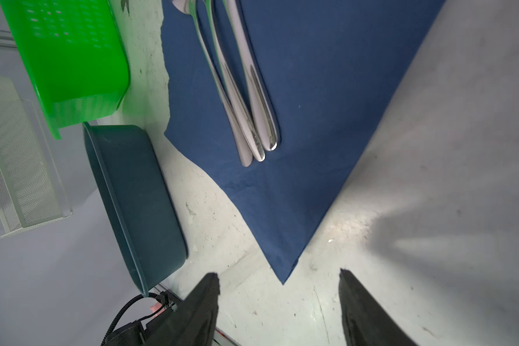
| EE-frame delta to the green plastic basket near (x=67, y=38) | 23.8 centimetres to the left, 11.3 centimetres up, 20.5 centimetres forward. |
